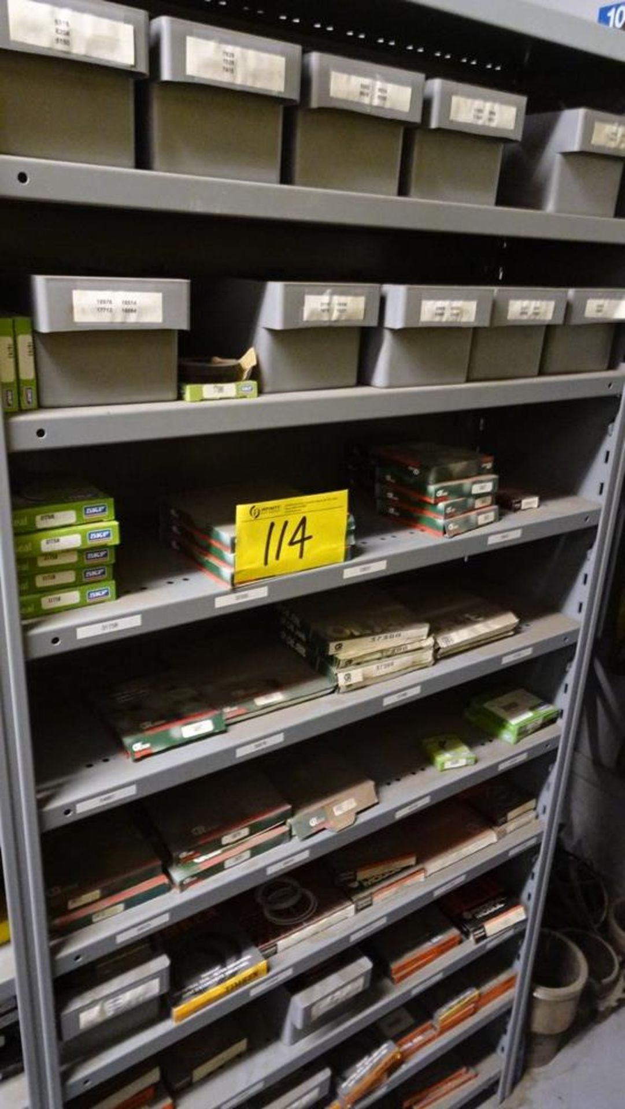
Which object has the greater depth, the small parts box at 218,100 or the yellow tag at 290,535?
yellow tag

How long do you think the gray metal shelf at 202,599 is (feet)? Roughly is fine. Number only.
3

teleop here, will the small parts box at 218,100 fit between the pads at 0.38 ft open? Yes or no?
no

